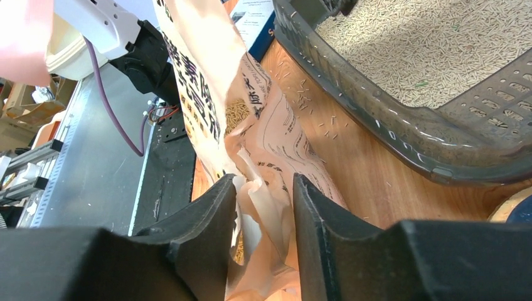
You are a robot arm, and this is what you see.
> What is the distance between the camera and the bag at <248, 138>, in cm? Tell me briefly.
It's about 15.0cm away.
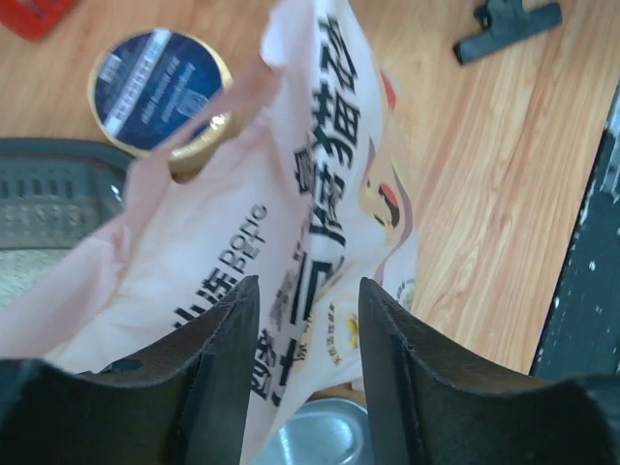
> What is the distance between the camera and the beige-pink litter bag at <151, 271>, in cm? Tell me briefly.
It's about 17.2cm away.
